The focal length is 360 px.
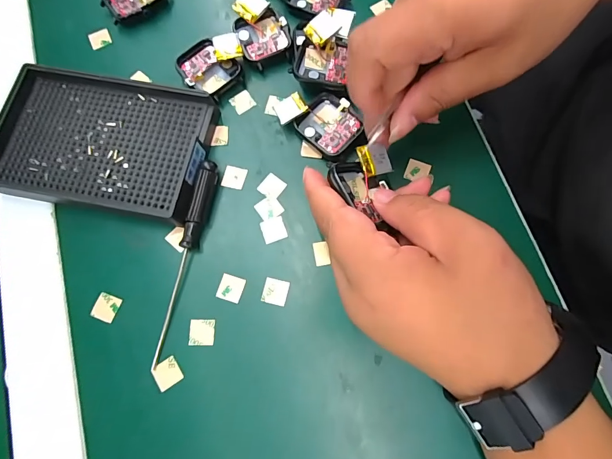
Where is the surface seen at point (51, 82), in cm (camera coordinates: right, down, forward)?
(-18.1, -10.5, 26.6)

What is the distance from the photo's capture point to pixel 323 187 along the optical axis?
0.641 ft

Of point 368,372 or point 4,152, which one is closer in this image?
point 368,372

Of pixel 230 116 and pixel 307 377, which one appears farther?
pixel 230 116

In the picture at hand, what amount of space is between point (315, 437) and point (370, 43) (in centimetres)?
21.0

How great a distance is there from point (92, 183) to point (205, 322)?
11.9 centimetres

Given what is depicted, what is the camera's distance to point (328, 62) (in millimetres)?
251

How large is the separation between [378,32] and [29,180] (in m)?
0.240

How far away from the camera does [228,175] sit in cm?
25.4

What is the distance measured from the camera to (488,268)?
153mm

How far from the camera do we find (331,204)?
0.604 feet

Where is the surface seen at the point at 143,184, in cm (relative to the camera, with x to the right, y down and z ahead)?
(-10.6, -3.0, 24.4)

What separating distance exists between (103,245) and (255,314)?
11.4 cm

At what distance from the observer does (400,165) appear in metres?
0.251

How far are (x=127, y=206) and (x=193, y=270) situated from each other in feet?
0.193

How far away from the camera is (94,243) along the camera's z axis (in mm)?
250

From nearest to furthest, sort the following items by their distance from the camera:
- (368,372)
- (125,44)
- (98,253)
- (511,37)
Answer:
(511,37)
(368,372)
(98,253)
(125,44)

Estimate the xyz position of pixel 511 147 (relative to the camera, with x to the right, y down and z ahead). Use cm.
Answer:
(21.3, -8.5, 36.7)

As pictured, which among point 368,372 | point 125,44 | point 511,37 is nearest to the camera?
point 511,37

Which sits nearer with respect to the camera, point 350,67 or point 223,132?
point 350,67

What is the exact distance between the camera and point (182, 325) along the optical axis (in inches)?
9.18

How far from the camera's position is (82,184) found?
24.6cm

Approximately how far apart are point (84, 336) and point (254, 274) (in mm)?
112
